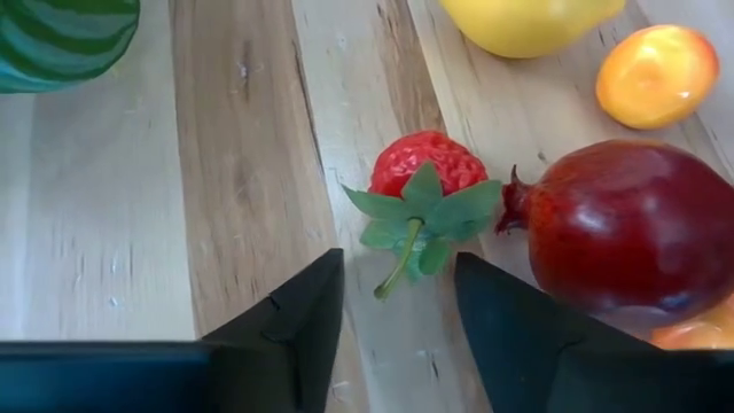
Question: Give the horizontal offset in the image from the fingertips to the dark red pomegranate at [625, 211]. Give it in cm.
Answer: 4.7 cm right.

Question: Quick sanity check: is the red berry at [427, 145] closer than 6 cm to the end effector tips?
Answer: Yes.

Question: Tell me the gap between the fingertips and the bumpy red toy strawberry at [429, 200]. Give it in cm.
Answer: Close to 3.1 cm.

